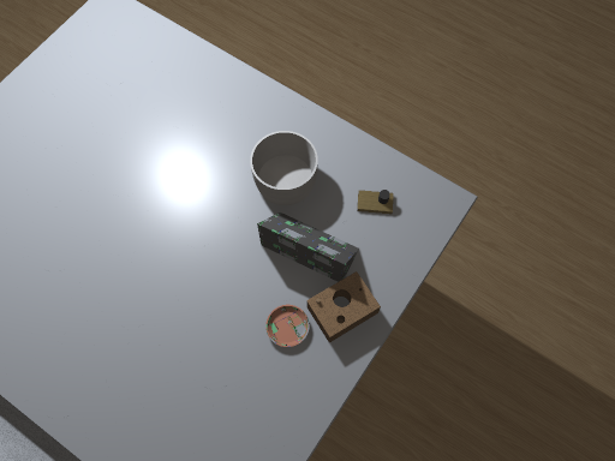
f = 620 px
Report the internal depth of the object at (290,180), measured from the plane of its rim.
0.069 meters.

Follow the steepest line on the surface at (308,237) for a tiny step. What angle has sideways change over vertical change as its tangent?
37°.

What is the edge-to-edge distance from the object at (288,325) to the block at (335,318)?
0.009 meters.

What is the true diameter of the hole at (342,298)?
0.030 meters.

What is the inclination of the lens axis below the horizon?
67°.

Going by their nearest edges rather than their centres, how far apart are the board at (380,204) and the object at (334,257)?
0.063 meters.

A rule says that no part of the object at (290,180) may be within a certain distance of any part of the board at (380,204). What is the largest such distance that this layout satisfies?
0.079 meters.

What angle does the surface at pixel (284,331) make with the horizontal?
0°.

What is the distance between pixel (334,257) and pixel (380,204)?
0.171 meters.

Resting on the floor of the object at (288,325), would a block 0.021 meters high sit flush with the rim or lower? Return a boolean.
False

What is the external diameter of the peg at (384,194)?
0.019 meters.

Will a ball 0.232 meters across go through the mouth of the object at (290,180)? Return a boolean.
False

